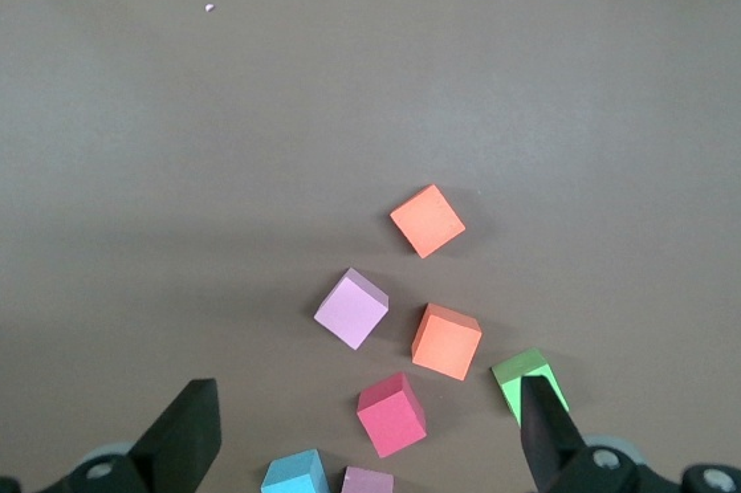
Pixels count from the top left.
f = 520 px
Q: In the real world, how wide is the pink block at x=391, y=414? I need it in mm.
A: 65 millimeters
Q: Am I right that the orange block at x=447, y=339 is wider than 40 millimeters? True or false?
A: true
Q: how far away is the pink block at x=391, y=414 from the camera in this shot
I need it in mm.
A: 575 millimeters
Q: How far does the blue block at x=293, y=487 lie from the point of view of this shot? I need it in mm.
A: 580 millimeters
